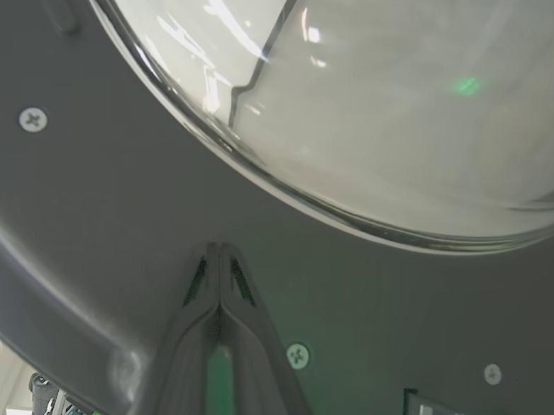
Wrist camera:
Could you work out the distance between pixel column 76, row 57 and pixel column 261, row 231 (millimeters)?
~81 millimeters
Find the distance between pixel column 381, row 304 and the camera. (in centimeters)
~12.8 centimeters
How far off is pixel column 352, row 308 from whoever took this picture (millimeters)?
~125 millimeters
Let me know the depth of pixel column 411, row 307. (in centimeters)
~13.3 centimeters
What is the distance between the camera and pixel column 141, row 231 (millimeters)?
~101 millimeters
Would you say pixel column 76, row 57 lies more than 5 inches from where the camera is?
no
